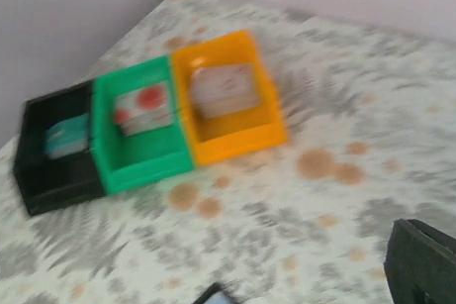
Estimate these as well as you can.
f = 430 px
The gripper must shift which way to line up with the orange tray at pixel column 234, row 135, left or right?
Right, as far as I can tell.
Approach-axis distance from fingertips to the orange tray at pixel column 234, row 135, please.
Still 15.4 in.
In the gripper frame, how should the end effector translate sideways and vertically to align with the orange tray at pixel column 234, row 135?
You'd move 1.9 in right and 8.0 in down.
